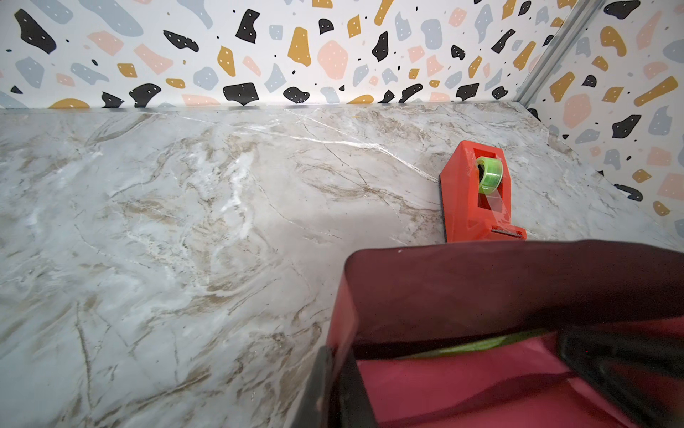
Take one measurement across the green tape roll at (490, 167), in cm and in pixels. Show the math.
Physical size ~ 4.0 cm
Edges: (489, 157), (491, 192)
Apparent size = sqrt((491 - 489)**2 + (192 - 157)**2) = 35 px
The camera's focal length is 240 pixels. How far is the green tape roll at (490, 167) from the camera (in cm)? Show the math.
Depth = focal length * physical size / apparent size = 240 * 4.0 / 35 = 27.4 cm
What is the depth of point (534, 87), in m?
0.580
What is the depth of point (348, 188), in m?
0.340
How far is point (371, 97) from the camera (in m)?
0.510
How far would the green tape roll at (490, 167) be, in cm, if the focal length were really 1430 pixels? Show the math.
Depth = focal length * physical size / apparent size = 1430 * 4.0 / 35 = 163.4 cm
